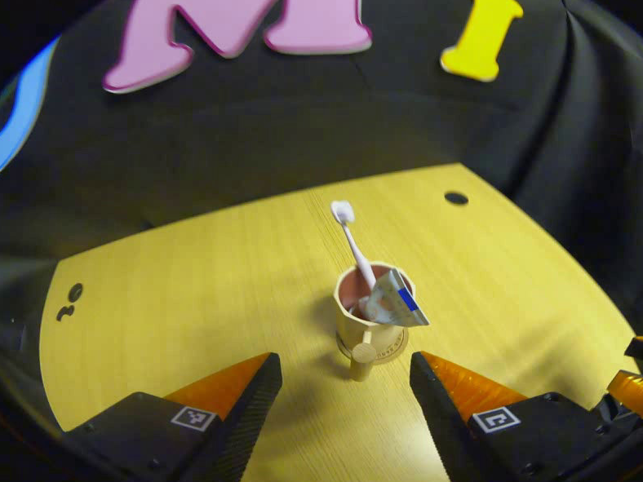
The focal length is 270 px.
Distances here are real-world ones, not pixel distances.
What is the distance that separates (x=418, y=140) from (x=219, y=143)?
372 mm

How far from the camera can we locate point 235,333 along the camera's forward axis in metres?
0.314

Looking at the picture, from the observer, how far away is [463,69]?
30.5 centimetres

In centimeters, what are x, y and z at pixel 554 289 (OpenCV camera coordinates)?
(39.7, 9.4, 30.9)

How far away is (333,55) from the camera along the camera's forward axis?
0.273m

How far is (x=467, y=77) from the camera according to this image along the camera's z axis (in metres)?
0.329

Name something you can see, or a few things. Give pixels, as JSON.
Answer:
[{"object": "cup", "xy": [370, 328]}]

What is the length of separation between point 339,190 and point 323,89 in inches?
10.11

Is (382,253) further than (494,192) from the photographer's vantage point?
No

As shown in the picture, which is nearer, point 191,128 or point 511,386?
point 511,386

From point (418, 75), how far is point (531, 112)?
396 millimetres

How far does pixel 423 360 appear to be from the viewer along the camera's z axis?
0.391ft

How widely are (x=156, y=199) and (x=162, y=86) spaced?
23.5 cm

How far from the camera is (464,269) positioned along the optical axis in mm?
369

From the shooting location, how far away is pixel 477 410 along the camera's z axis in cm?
6.5

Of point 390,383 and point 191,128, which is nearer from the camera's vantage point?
point 390,383

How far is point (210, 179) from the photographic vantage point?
0.412 m

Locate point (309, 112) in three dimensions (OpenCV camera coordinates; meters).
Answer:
(-0.022, -0.222, 0.353)
